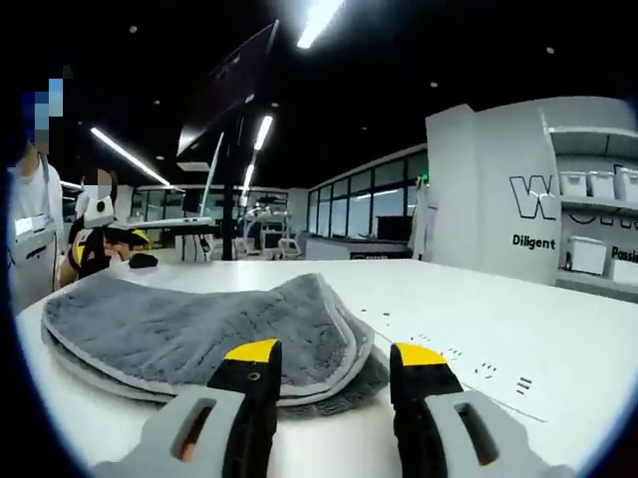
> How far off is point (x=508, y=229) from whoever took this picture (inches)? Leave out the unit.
66.2
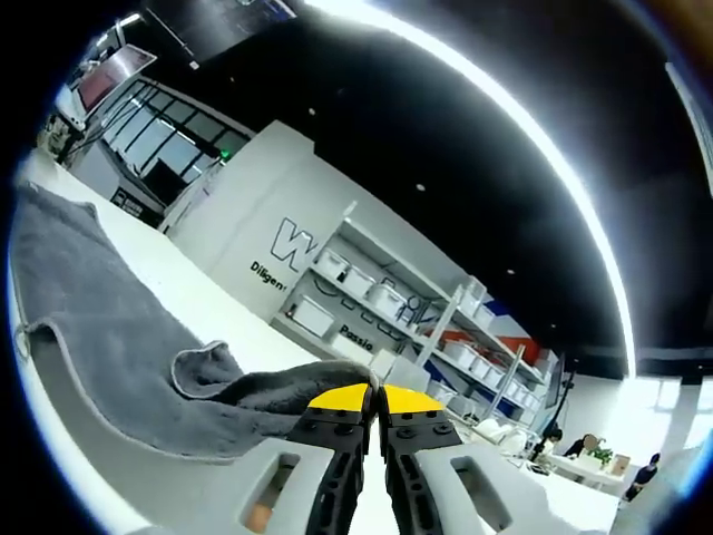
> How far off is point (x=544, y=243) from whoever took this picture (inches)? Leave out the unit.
80.3
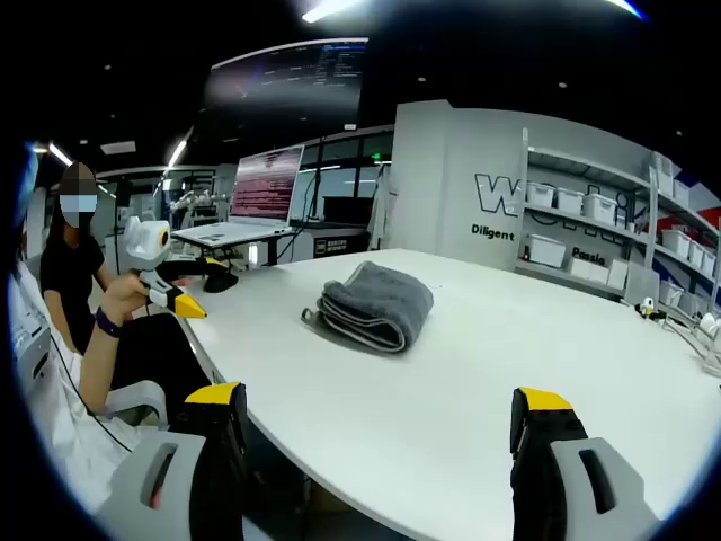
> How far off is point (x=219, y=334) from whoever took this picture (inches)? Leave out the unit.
12.3
